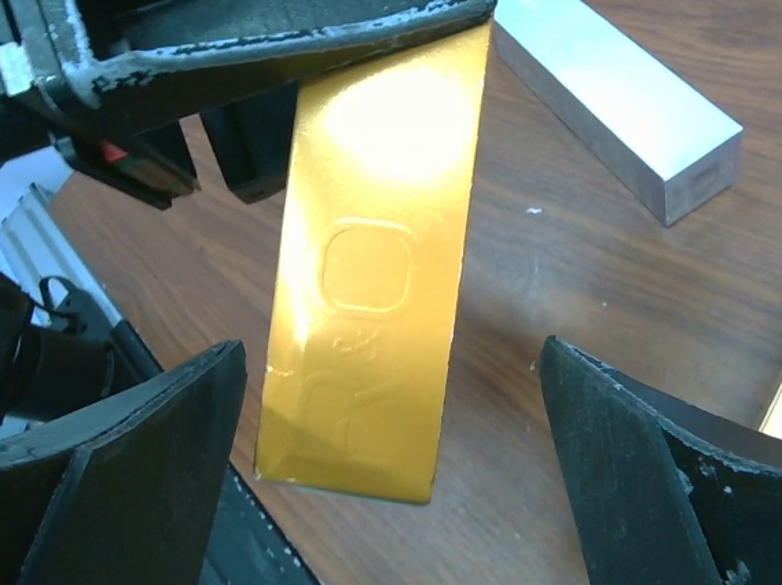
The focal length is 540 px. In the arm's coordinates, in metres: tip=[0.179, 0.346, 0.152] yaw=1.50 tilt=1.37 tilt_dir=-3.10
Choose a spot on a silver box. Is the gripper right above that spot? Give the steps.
Silver box: pixel (619, 87)
Where the gripper would land: (390, 352)
Gap right in the image ≈ 0.075 m
Gap up in the image ≈ 0.148 m
Image right, in the arm's axes = (cos(yaw), sin(yaw)) = (cos(1.50), sin(1.50)) = (0.071, 0.997)
Image up, in the arm's axes = (-sin(yaw), cos(yaw)) = (-0.997, 0.071)
Move = gap right × image right + gap up × image up = 0.075 × (0.071, 0.997) + 0.148 × (-0.997, 0.071) = (-0.142, 0.085) m
Goal = tip + move = (0.179, 0.346) + (-0.142, 0.085) = (0.037, 0.431) m
Distance to move = √((-0.142)² + 0.085²) = 0.165 m
Lined up (within 0.02 m)? 0.165 ≥ 0.02, so no
